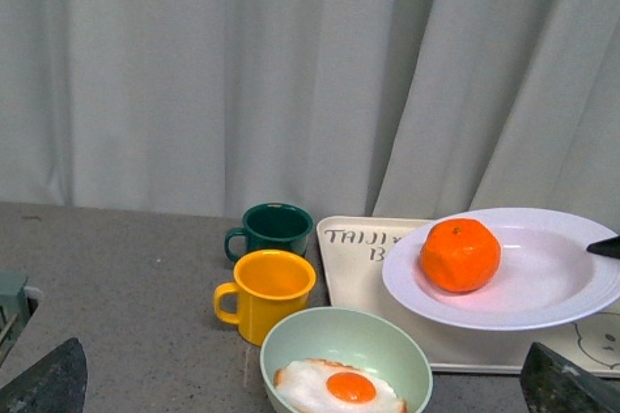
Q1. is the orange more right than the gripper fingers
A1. Yes.

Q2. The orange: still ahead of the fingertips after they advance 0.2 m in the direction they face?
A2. Yes.

